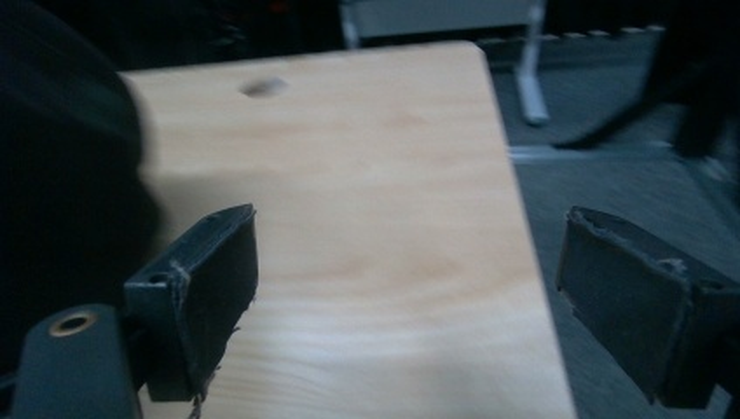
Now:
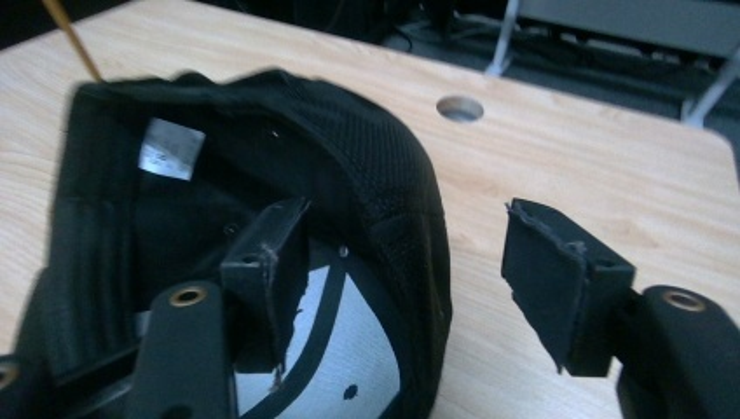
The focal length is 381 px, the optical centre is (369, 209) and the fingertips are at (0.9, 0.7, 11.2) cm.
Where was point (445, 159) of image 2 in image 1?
[249, 125]
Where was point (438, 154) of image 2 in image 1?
[243, 123]
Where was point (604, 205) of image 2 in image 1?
[385, 110]
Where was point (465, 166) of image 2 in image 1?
[267, 124]
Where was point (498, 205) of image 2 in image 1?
[294, 139]
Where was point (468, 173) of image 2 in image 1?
[270, 127]
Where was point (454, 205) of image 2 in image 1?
[255, 151]
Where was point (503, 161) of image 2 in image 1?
[302, 110]
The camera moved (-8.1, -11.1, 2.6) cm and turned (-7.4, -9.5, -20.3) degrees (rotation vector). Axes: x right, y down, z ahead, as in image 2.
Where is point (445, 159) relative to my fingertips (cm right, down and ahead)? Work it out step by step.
Same point in image 1: (249, 125)
Lens distortion: small
With the camera's turn undone = (249, 125) rotated by (7.4, 9.5, 20.3) degrees = (356, 50)
Parallax in y = 50 - 159 = -109 px
Pixels from centre = 50 - 209 = -159 px
Depth = (focal length · move down - pixels from centre · move ahead) / parallax = (381 · (-11.1) - (-159) · 2.6) / (-109) = (-4229.1 - (-413.4)) / (-109) = -3815.7 / (-109) = 35.0 cm
Right of the camera ≈ 7.1 cm
Down from the camera ≈ -4.5 cm
From the fingertips = (right, down, depth) - fingertips = (7.1, -4.5, 35.0) - (0.9, 0.7, 11.2) = (6.2, -5.2, 23.8) cm
Between the fingers? no
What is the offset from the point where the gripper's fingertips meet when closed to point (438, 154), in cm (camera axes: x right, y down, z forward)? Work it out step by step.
Same point in image 1: (243, 123)
Lens distortion: small
With the camera's turn undone = (243, 123) rotated by (7.4, 9.5, 20.3) degrees = (351, 46)
Parallax in y = 46 - 154 = -108 px
Pixels from centre = 46 - 209 = -163 px
Depth = (focal length · move down - pixels from centre · move ahead) / parallax = (381 · (-11.1) - (-163) · 2.6) / (-108) = (-4229.1 - (-423.8)) / (-108) = -3805.3 / (-108) = 35.2 cm
Right of the camera = (x - centre x) · depth / focal length = (438 - 369) · 35.2 / 381 = 6.4 cm
Down from the camera = (y - centre y) · depth / focal length = (154 - 209) · 35.2 / 381 = -5.1 cm
From the fingertips = (right, down, depth) - fingertips = (6.4, -5.1, 35.2) - (0.9, 0.7, 11.2) = (5.5, -5.8, 24.0) cm
Between the fingers? no
